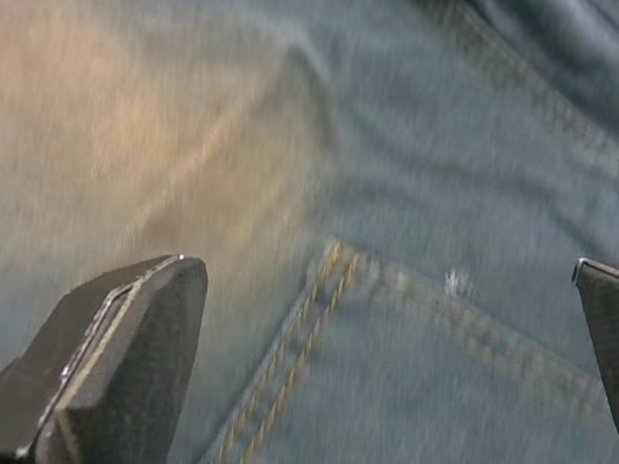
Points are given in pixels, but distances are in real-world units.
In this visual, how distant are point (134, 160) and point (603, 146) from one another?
0.506 ft

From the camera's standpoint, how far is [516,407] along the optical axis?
0.152 meters

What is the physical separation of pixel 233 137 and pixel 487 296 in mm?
92

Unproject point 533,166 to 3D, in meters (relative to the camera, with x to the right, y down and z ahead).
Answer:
(0.074, -0.022, 0.182)

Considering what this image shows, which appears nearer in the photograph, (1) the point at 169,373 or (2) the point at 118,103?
(1) the point at 169,373

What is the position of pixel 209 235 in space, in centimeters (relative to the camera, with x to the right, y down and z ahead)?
(-2.9, 0.1, 16.8)

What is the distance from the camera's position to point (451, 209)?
0.174 meters

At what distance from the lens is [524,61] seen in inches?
7.80

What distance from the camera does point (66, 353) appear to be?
6.8cm

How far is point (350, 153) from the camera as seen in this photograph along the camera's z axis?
0.591ft

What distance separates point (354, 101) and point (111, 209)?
0.271 ft

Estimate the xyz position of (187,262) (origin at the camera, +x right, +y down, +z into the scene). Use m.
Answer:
(-0.020, 0.005, 0.098)

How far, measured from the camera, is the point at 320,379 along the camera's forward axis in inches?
6.02

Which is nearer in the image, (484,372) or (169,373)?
(169,373)

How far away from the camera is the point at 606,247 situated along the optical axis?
0.176 m

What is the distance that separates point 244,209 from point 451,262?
0.064m

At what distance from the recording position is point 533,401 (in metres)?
0.153

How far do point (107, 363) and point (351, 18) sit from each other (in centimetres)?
16.7

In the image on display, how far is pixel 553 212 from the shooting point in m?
0.177

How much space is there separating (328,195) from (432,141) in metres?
0.039

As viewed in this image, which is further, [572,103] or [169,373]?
[572,103]
